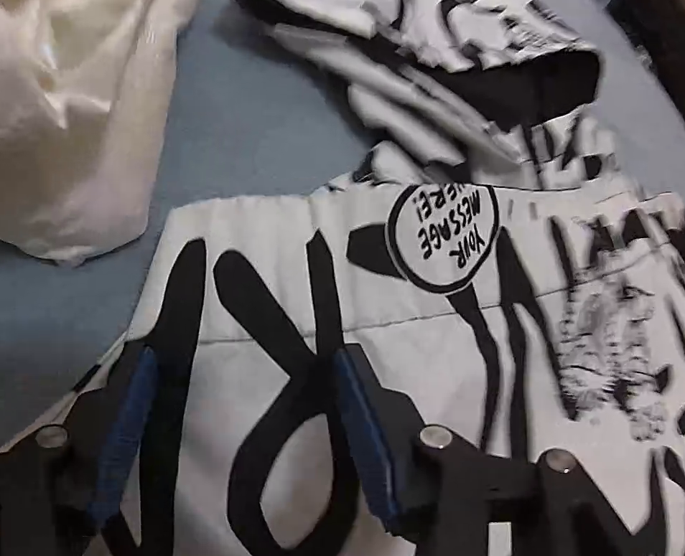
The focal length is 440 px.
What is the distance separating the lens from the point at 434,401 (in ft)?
0.47

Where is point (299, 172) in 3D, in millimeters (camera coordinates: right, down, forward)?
(-17, -43, 179)

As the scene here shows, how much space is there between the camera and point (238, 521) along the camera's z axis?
0.349 feet

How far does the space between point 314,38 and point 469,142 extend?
91 mm

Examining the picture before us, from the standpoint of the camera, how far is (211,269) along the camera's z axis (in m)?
0.13

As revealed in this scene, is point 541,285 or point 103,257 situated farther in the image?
point 541,285

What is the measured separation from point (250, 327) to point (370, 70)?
14.0cm

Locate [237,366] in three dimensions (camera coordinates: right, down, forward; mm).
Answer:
(-29, 25, 122)

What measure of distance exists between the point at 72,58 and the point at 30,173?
3.5cm

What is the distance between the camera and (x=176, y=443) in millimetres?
109

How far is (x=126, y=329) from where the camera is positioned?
0.12 meters

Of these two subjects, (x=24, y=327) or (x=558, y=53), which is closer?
(x=24, y=327)

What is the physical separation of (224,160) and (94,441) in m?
0.12

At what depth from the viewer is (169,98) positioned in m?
0.15

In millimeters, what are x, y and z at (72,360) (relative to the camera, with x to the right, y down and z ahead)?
(-79, 27, 114)

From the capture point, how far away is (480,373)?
0.15 m

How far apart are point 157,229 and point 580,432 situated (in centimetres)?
18.6

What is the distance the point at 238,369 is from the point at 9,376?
0.07m

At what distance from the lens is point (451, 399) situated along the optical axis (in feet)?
0.48

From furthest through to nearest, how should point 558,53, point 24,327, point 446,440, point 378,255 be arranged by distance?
point 558,53, point 378,255, point 24,327, point 446,440

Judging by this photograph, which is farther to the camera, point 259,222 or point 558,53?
point 558,53

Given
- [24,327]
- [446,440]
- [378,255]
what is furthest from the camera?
[378,255]

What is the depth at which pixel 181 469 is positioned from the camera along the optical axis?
4.21 inches
